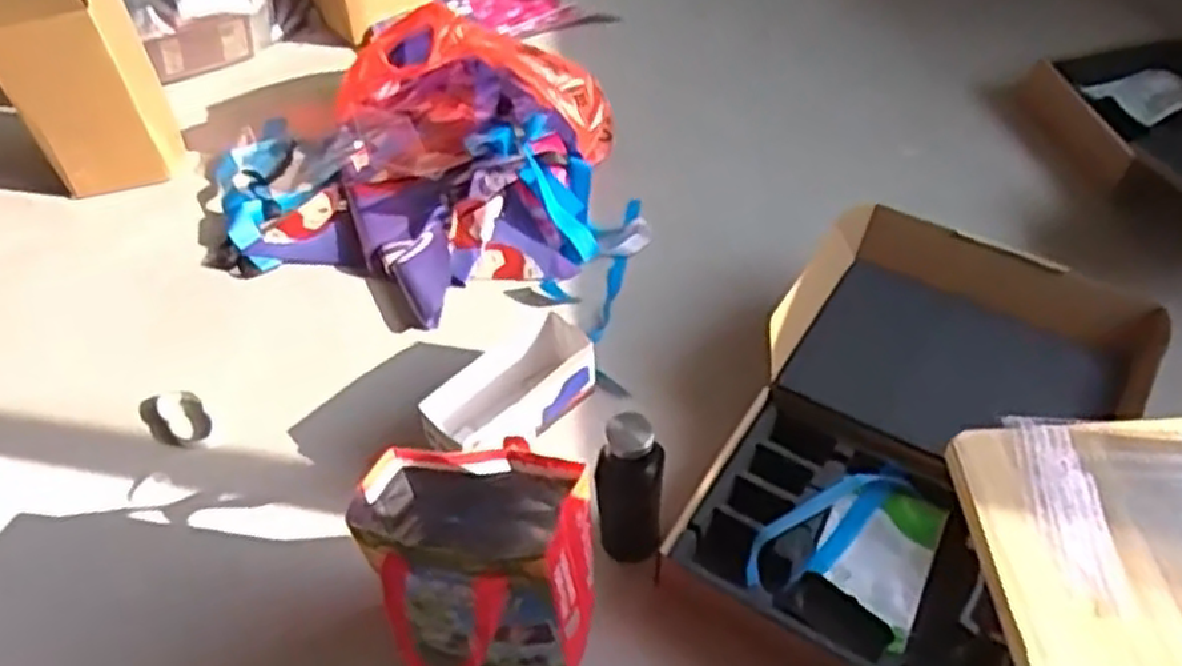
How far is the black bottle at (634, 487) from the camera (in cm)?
104.0
